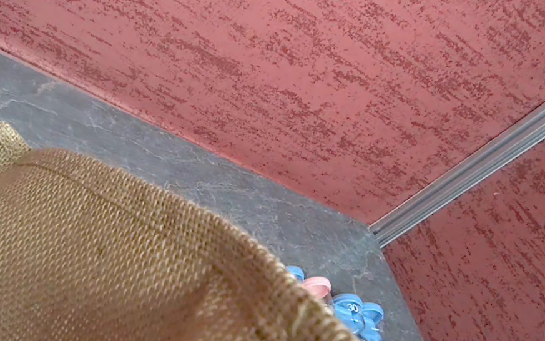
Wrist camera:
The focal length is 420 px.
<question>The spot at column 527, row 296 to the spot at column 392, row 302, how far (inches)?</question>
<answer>~7.4 in</answer>
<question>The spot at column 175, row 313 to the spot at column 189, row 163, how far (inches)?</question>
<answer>~20.4 in</answer>
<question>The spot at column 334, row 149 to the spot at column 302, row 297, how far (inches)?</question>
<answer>~27.8 in</answer>
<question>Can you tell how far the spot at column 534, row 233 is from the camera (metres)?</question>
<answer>That's 0.812 m.</answer>
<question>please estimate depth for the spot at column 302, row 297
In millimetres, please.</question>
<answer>The spot at column 302, row 297 sits about 90 mm away.</answer>
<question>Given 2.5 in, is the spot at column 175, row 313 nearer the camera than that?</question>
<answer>no</answer>
